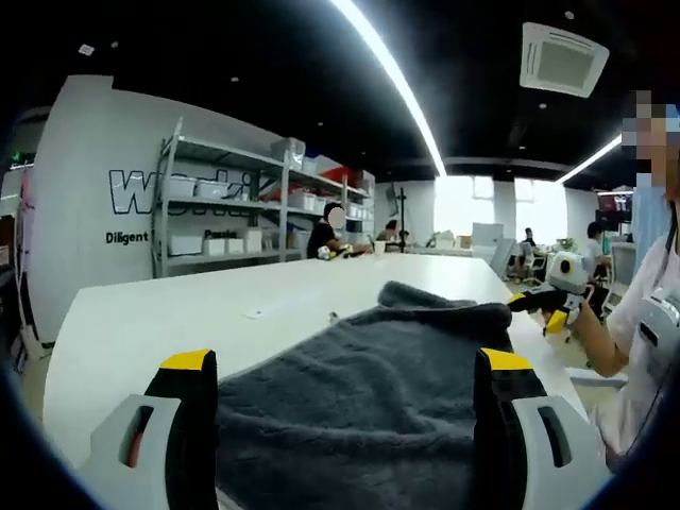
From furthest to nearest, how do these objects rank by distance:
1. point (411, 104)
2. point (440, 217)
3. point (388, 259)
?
point (440, 217) → point (411, 104) → point (388, 259)

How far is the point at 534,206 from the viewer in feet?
13.98

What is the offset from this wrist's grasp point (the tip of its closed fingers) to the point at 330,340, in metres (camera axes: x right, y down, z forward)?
(-0.018, 0.087, 0.221)

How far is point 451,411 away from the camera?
163 millimetres

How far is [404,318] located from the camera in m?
0.42

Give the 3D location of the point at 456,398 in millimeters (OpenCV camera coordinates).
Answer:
(119, 153, 181)

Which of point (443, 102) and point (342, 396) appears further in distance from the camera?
point (443, 102)

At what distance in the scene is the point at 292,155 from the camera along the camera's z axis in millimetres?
2778

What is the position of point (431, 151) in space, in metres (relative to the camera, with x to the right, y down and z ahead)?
(1.622, -1.903, 3.615)

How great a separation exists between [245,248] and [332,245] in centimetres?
117.5

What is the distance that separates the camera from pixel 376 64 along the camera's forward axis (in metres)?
1.83

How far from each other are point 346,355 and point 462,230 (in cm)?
612.2

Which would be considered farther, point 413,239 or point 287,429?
point 413,239

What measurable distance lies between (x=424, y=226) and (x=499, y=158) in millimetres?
2891

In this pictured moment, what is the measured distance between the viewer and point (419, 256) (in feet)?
6.03

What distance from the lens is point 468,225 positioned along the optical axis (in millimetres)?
5368

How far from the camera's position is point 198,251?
6.640 feet

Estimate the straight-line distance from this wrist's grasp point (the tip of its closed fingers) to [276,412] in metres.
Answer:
0.13

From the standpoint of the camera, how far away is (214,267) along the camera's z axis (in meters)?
2.53

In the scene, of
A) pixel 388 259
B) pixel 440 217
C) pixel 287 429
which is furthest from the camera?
pixel 440 217

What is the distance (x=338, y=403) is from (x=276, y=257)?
326.5cm

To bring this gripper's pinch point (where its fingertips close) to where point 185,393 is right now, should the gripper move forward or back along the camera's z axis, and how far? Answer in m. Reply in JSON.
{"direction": "back", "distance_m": 0.068}

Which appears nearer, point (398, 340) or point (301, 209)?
point (398, 340)

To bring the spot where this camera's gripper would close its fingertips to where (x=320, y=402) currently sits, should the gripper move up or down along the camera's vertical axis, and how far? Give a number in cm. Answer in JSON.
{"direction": "down", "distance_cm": 10.0}

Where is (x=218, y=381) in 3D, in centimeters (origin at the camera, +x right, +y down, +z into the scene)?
(-14.8, 15.0, 20.4)

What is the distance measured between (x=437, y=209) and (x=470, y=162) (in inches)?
66.33

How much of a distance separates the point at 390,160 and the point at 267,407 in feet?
18.98
